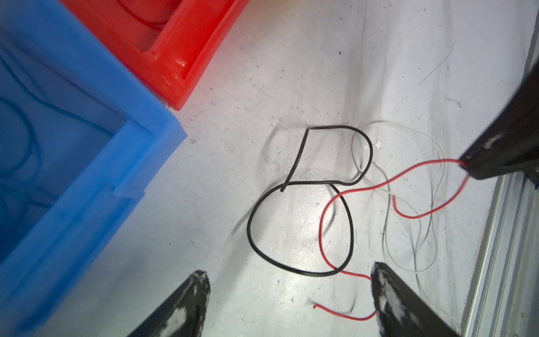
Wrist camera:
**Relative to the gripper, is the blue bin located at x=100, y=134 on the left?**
yes

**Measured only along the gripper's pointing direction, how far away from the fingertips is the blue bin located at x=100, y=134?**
approximately 5.3 cm

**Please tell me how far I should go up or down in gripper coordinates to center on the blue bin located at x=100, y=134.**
up 5.3 cm

